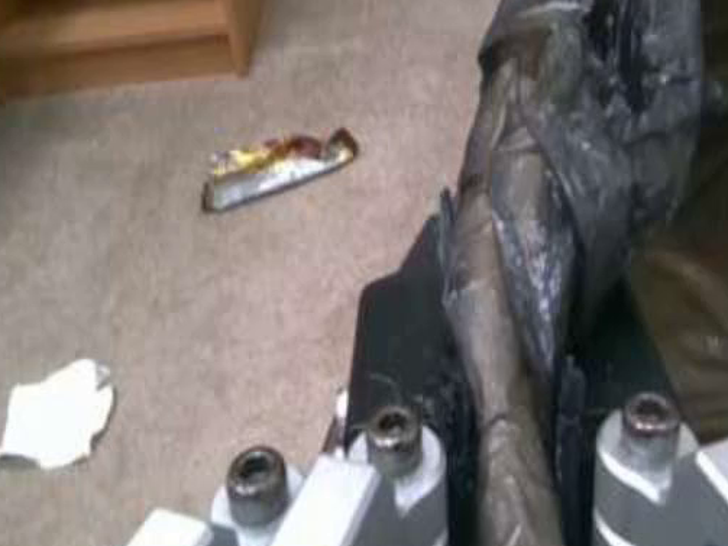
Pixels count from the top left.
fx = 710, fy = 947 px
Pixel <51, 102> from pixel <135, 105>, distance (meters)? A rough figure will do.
0.14
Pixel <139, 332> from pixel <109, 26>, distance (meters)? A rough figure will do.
0.47
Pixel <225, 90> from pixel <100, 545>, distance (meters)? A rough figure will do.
0.58
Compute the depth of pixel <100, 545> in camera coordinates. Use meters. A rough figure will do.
0.65
